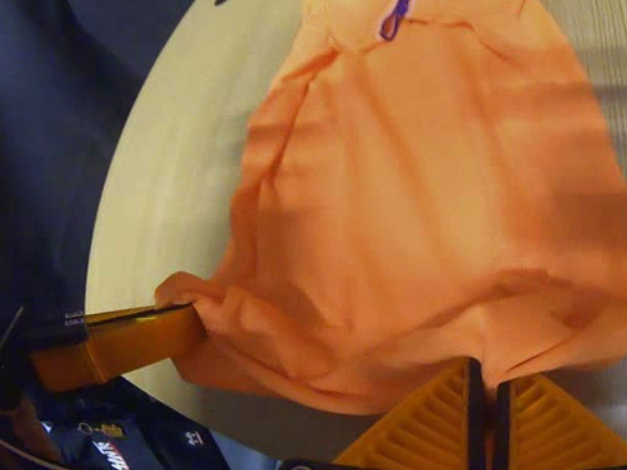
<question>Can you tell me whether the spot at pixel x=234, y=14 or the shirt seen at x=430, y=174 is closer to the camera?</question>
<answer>The shirt seen at x=430, y=174.</answer>
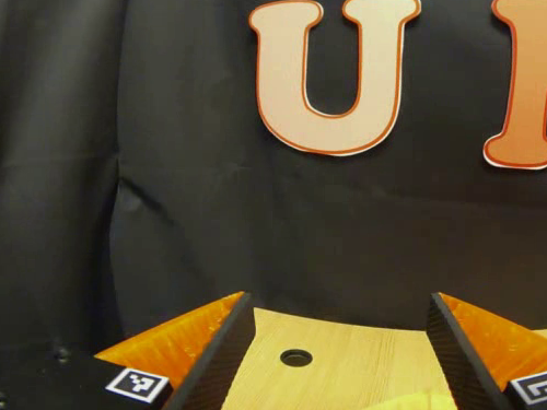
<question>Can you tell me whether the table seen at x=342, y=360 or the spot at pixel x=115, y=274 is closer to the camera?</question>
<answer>The table seen at x=342, y=360.</answer>
